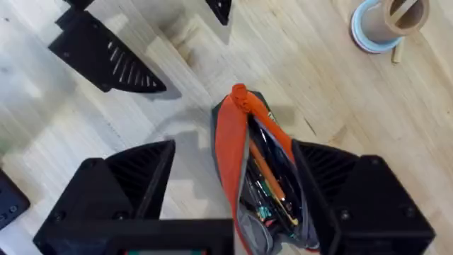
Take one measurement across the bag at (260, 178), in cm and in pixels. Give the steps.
Actual span ~ 22.4 cm
Opposite edges: (236, 85), (277, 242)
Apparent span = sqrt((277 - 236)**2 + (242 - 85)**2) = 162 px
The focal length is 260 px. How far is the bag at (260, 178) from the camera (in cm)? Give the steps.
Distance from the camera = focal length * actual span / apparent span = 260 * 22.4 / 162 = 36.0 cm
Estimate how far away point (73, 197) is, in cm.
11.8
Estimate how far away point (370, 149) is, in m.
0.401
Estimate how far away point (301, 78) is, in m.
0.386
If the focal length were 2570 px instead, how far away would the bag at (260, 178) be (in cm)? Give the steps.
Distance from the camera = focal length * actual span / apparent span = 2570 * 22.4 / 162 = 355.4 cm
